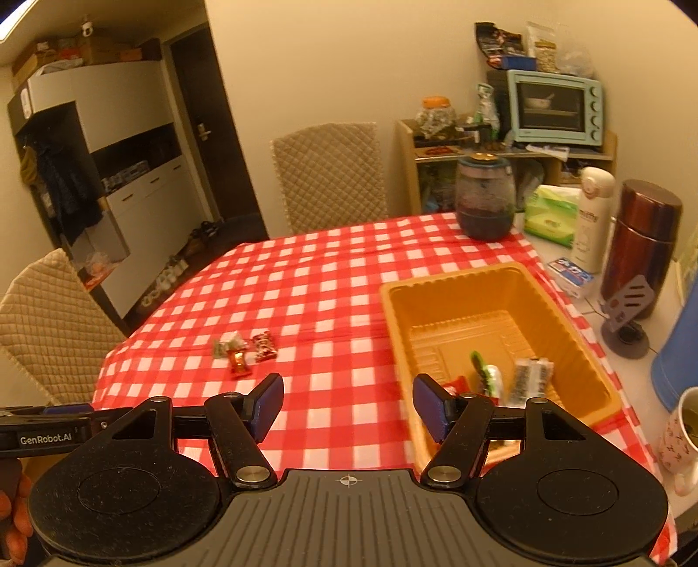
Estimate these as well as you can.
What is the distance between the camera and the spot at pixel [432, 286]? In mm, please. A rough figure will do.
About 433 millimetres.
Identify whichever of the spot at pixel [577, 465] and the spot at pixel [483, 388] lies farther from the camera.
The spot at pixel [483, 388].
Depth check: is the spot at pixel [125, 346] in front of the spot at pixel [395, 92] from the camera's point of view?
Yep.
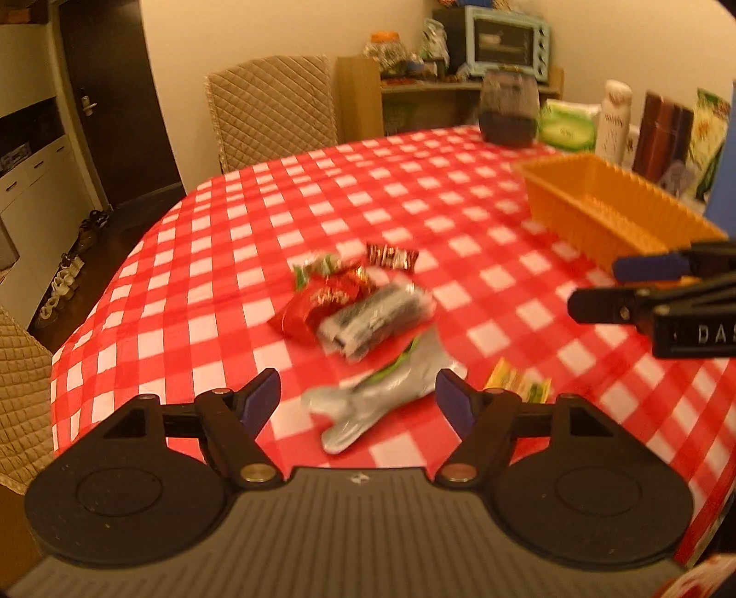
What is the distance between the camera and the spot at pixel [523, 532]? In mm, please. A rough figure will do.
About 40 millimetres.
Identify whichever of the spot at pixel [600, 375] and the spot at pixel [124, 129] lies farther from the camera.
The spot at pixel [124, 129].
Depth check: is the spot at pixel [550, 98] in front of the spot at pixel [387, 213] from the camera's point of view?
Nope.
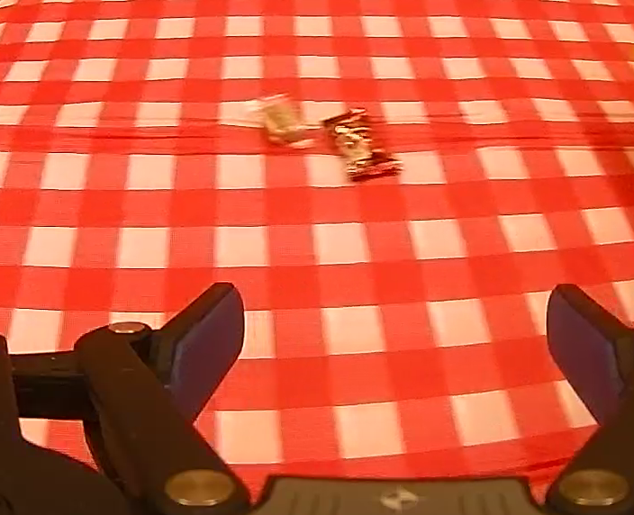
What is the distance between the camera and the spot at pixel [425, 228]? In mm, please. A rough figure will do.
About 379 millimetres.
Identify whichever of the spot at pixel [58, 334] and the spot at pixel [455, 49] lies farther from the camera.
The spot at pixel [455, 49].
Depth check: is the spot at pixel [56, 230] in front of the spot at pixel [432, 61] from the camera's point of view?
Yep.
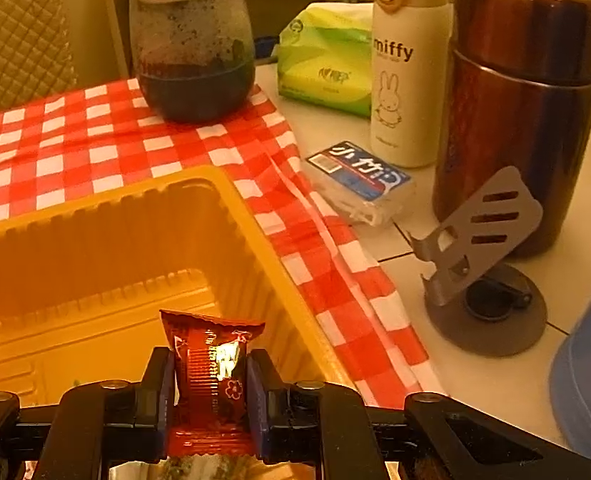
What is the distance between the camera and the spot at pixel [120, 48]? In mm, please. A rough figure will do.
About 993 millimetres.
